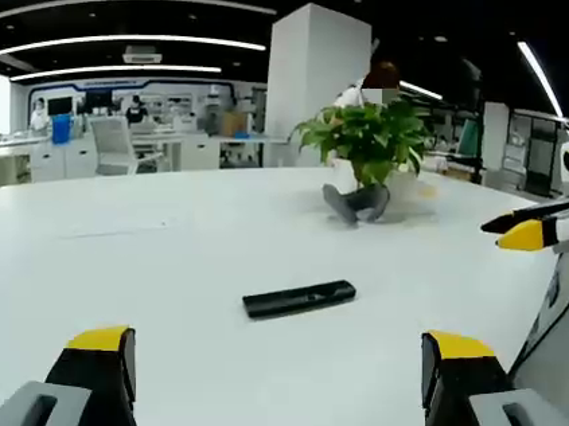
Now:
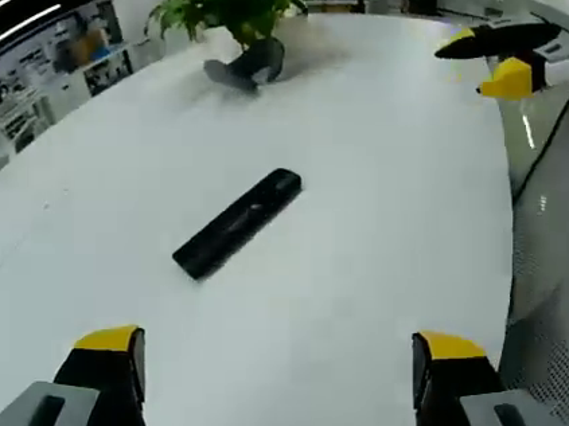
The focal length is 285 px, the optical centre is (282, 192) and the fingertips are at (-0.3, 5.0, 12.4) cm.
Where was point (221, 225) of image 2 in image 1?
[286, 295]
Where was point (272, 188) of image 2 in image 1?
[332, 291]
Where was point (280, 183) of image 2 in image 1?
[339, 290]
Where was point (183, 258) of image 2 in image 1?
[249, 302]
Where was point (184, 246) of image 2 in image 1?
[254, 296]
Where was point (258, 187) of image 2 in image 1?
[323, 286]
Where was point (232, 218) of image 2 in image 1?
[295, 294]
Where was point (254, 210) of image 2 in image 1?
[315, 298]
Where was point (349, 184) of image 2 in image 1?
[390, 308]
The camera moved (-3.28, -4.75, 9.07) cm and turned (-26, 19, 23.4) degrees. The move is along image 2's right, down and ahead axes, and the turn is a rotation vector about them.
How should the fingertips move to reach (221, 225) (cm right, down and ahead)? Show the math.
Match in image 1: (286, 295)
Lens distortion: too large to triangulate
Depth ≈ 26.3 cm
Right of the camera ≈ -5.8 cm
Down from the camera ≈ 3.1 cm
Offset = (right, down, depth) − fingertips = (-5.8, 3.1, 26.3) − (-0.3, 5.0, 12.4) = (-5.5, -1.9, 13.9) cm
Would closing now pinch that exact spot? no
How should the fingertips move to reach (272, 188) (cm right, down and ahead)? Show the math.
Match in image 1: (332, 291)
Lens distortion: too large to triangulate
Depth ≈ 29.1 cm
Right of the camera = (x − centre x) × depth / focal length = (272 − 282) × 29.1 / 285 = -1.0 cm
Down from the camera = (y − centre y) × depth / focal length = (188 − 192) × 29.1 / 285 = -0.4 cm
Offset = (right, down, depth) − fingertips = (-1.0, -0.4, 29.1) − (-0.3, 5.0, 12.4) = (-0.7, -5.4, 16.7) cm
Would closing now pinch that exact spot? no
